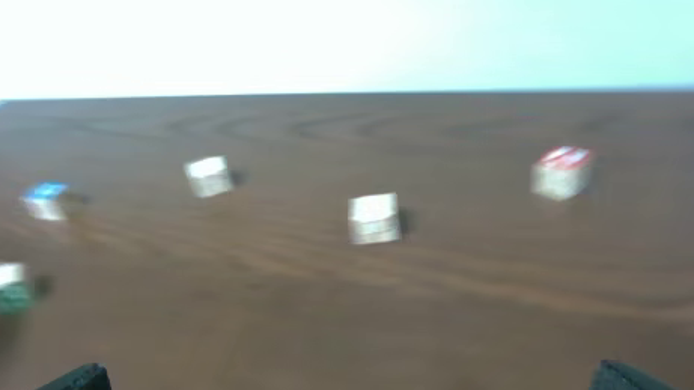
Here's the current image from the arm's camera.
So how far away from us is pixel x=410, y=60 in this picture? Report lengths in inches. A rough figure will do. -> 26 inches
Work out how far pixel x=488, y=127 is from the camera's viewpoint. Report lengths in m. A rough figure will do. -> 0.53 meters
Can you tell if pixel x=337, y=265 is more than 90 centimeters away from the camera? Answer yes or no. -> No
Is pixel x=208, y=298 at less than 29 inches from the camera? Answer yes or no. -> Yes
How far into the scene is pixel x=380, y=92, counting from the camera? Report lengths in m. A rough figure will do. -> 0.66 meters
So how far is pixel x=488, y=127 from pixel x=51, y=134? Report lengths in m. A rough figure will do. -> 0.64 meters
